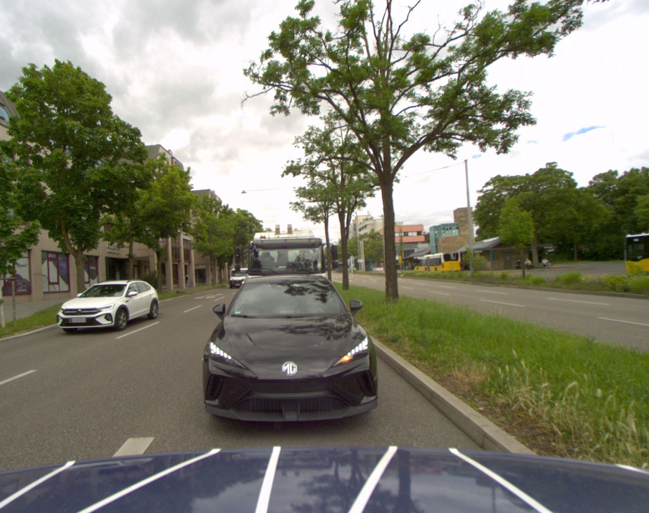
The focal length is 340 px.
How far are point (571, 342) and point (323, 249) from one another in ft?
18.2

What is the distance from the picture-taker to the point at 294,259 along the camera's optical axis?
11.3 m

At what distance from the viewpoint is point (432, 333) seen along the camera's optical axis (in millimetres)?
7297

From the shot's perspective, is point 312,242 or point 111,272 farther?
point 111,272

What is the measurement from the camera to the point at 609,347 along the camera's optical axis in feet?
23.9

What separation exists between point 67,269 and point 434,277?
34551 millimetres

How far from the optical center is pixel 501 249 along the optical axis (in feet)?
174

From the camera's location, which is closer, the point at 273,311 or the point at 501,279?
the point at 273,311

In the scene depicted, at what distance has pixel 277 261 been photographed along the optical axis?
36.5 ft

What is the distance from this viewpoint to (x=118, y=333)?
30.7 feet

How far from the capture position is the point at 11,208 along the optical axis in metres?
10.1

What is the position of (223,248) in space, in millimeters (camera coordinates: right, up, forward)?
(-11780, 843, 37865)

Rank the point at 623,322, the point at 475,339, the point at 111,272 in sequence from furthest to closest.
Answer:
the point at 111,272, the point at 623,322, the point at 475,339

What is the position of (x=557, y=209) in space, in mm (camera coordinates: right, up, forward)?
(26616, 5281, 44996)

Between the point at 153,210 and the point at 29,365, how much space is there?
1632cm

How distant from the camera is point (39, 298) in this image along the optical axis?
2033cm

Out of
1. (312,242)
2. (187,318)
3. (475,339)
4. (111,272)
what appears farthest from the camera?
(111,272)

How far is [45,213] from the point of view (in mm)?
14404

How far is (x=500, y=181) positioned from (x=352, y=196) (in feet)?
127

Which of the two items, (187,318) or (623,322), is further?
(187,318)

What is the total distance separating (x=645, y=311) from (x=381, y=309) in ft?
29.1

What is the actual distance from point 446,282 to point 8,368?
32698mm

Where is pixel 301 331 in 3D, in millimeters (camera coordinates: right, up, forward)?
(-304, -886, 3972)
